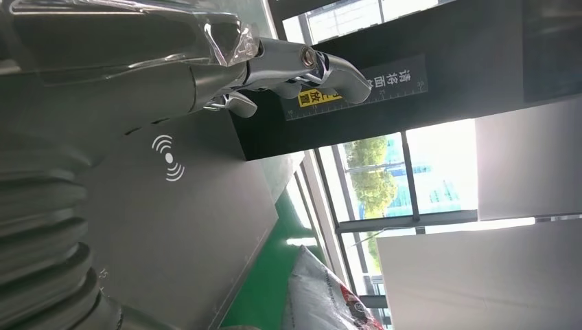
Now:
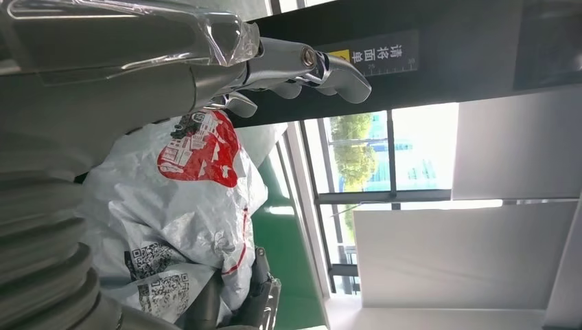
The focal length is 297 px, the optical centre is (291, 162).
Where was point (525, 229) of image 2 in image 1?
[564, 247]
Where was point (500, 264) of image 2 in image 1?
[542, 287]
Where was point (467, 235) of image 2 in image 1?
[500, 257]
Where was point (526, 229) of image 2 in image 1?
[566, 248]
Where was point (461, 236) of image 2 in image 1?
[494, 259]
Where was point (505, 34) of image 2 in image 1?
[509, 51]
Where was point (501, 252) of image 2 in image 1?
[541, 274]
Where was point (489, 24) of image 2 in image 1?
[492, 43]
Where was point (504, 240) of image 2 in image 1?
[542, 261]
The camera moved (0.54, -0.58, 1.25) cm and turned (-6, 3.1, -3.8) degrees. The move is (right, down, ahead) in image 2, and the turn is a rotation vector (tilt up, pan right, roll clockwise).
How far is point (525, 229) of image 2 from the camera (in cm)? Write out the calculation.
In image 1: (564, 247)
Lens distortion: small
Corrected for the turn = (564, 247) rotated by (6, -3.1, 3.8) degrees = (525, 227)
Parallax in y = 227 − 229 = -2 px, too small to triangulate
Estimated depth ≈ 179.3 cm
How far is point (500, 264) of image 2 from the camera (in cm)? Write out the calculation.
In image 1: (542, 287)
Lens distortion: small
Corrected for the turn = (542, 287) rotated by (6, -3.1, 3.8) degrees = (500, 262)
Parallax in y = 262 − 264 = -2 px, too small to triangulate
Estimated depth ≈ 186.4 cm
